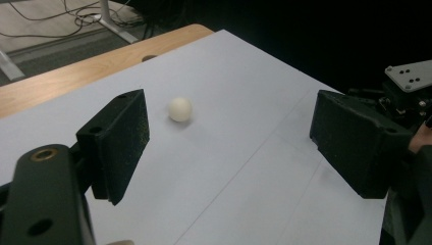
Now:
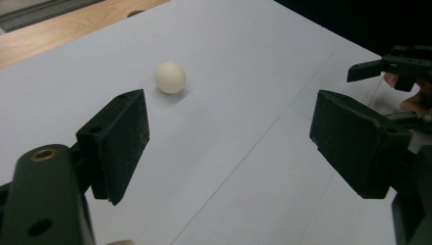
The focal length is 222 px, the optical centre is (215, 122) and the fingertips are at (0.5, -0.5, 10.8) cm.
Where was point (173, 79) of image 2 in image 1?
[182, 110]
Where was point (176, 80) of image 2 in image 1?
[184, 110]
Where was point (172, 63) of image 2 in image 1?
[181, 98]
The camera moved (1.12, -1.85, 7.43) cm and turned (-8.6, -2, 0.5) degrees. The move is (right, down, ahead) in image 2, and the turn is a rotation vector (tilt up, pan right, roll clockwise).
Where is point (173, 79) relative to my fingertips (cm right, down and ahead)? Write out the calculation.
Match in image 1: (182, 110)
Lens distortion: small
With the camera's turn undone = (182, 110) rotated by (8.6, 2, -0.5) degrees = (189, 76)
Shift in x = 189 - 173 = 16 px
Pixels from centre = 189 - 215 = -26 px
Depth = (focal length * move right - pixels from centre * move ahead) / shift = (222 * 1.12 - (-26) * 7.43) / 16 = (248.64 - (-193.18)) / 16 = 441.82 / 16 = 27.6 cm
Right of the camera = (x - centre x) * depth / focal length = (173 - 215) * 27.6 / 222 = -5.2 cm
Down from the camera = (y - centre y) * depth / focal length = (79 - 122) * 27.6 / 222 = -5.3 cm
From the fingertips = (right, down, depth) - fingertips = (-5.2, -5.3, 27.6) - (0.5, -0.5, 10.8) = (-5.7, -4.8, 16.8) cm
Would closing now pinch that exact spot? no
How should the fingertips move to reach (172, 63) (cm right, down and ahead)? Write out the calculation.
Match in image 1: (181, 98)
Lens distortion: small
With the camera's turn undone = (181, 98) rotated by (8.6, 2, -0.5) degrees = (188, 64)
Shift in x = 188 - 172 = 16 px
Pixels from centre = 188 - 215 = -27 px
Depth = (focal length * move right - pixels from centre * move ahead) / shift = (222 * 1.12 - (-27) * 7.43) / 16 = (248.64 - (-200.61)) / 16 = 449.25 / 16 = 28.1 cm
Right of the camera = (x - centre x) * depth / focal length = (172 - 215) * 28.1 / 222 = -5.4 cm
Down from the camera = (y - centre y) * depth / focal length = (63 - 122) * 28.1 / 222 = -7.5 cm
From the fingertips = (right, down, depth) - fingertips = (-5.4, -7.5, 28.1) - (0.5, -0.5, 10.8) = (-5.9, -7.0, 17.3) cm
Would closing now pinch that exact spot? no
